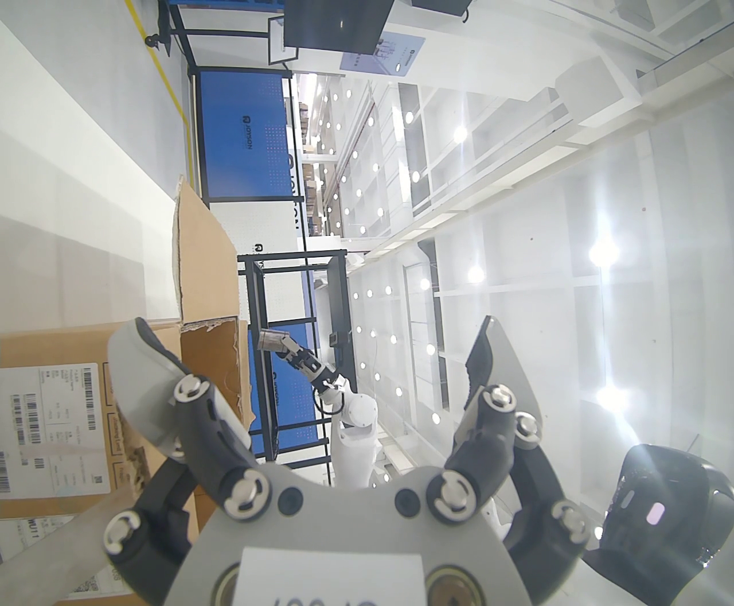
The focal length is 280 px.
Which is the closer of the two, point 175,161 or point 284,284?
point 175,161

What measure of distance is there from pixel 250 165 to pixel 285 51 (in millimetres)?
1141

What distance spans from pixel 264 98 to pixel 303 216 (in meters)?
1.434

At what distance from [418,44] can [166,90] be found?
264.2 cm

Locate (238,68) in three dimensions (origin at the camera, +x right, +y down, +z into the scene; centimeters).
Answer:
(-129.3, -277.5, 301.1)

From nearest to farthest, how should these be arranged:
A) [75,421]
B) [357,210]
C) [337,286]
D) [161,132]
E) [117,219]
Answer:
[75,421] < [117,219] < [337,286] < [161,132] < [357,210]

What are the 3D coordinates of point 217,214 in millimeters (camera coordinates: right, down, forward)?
(-1480, -1040, 3012)

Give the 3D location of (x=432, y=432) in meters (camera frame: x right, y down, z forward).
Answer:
(1.479, 2.242, 4.888)

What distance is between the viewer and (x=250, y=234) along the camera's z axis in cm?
309.4

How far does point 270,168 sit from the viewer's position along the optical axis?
312.6 cm

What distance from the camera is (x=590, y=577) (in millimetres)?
345

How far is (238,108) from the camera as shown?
302.4cm

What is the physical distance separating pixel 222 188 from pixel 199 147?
502 millimetres

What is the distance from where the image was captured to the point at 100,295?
349 millimetres

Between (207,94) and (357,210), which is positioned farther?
(357,210)

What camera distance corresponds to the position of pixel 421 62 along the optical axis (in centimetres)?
313.5

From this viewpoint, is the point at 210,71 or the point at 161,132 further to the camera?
the point at 210,71

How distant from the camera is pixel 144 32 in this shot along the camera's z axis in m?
1.747

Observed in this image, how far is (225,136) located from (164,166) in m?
1.166

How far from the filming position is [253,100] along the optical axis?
120.51 inches

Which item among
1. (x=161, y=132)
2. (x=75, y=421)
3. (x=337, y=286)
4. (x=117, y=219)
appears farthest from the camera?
(x=161, y=132)

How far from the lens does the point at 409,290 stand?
5493 mm

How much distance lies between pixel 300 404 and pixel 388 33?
4.187m
